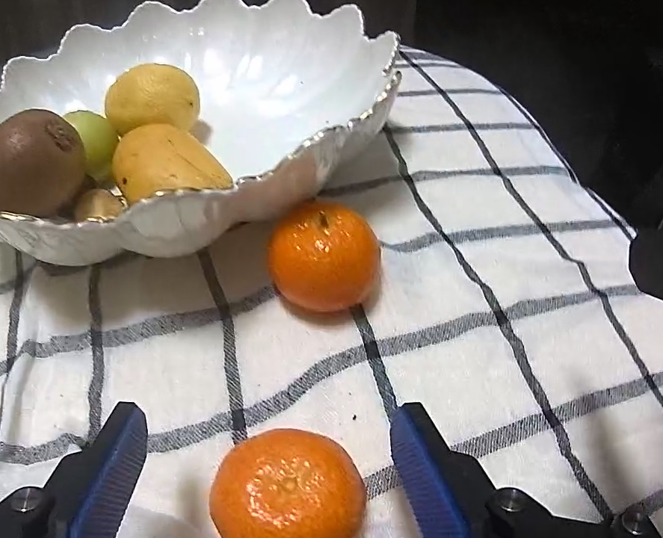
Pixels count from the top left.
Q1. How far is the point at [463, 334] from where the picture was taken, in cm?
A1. Roughly 19.3cm from the viewpoint.

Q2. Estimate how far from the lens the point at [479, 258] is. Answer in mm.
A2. Around 223mm.

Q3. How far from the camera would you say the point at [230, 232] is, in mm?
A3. I'd say 233mm.

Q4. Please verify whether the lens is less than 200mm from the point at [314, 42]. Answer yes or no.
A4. No

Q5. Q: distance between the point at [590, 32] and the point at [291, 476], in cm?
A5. Straight line: 57.0cm.

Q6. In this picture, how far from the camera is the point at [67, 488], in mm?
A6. Maybe 69mm.

